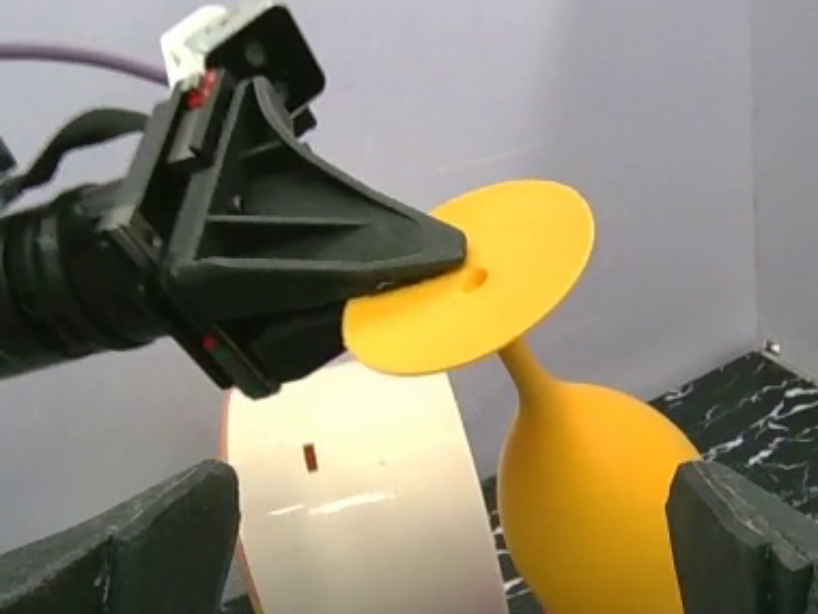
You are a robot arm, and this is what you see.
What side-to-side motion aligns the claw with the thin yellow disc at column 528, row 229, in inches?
Right by 0.7 in

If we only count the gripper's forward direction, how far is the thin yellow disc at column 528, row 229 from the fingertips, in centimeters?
9.8 cm

